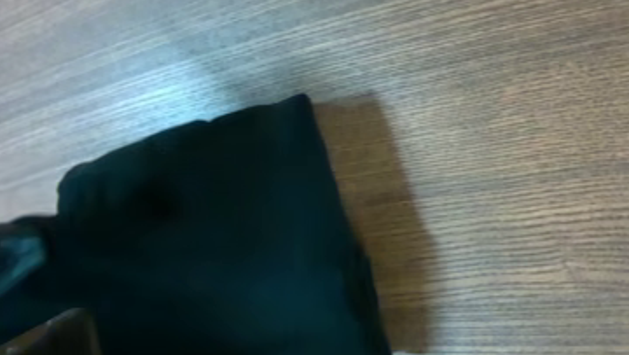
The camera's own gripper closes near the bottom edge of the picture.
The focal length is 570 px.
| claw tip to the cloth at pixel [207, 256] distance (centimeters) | 18 |
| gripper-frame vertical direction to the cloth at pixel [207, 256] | down |
